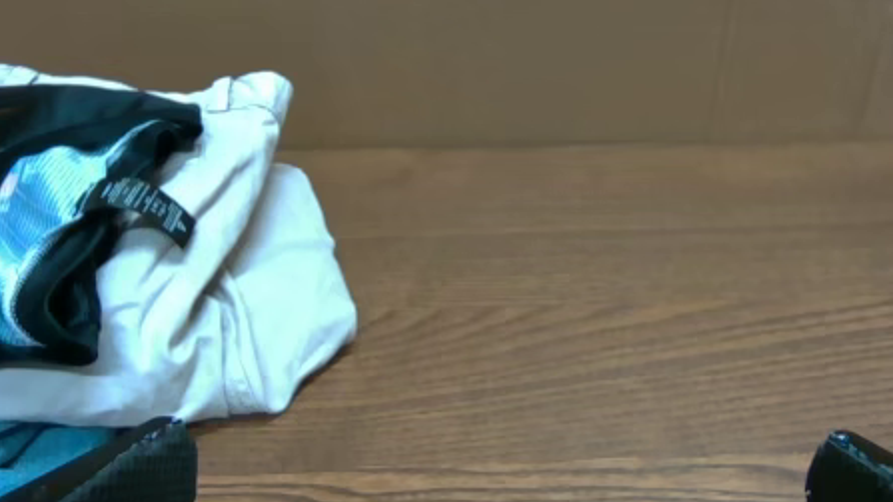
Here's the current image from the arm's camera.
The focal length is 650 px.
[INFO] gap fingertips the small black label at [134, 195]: 28.9 cm.
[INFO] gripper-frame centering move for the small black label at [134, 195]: 18.2 cm to the left, 5.3 cm down.
